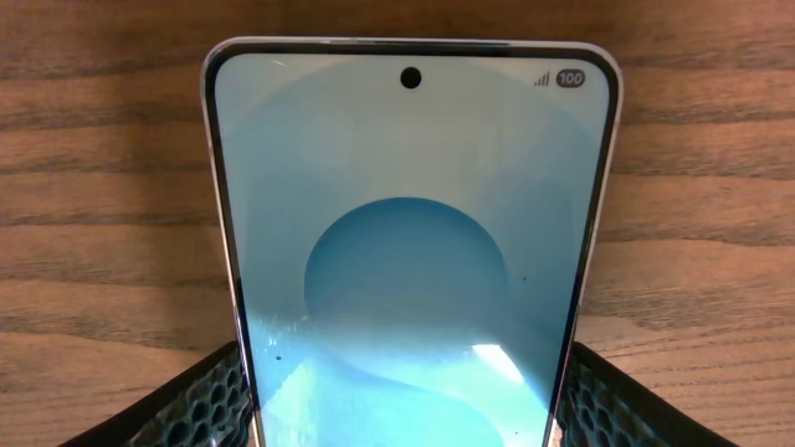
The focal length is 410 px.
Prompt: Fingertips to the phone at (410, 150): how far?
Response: Roughly 2.1in

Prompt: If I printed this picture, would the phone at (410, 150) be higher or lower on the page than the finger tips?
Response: Higher

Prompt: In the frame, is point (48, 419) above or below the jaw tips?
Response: Below

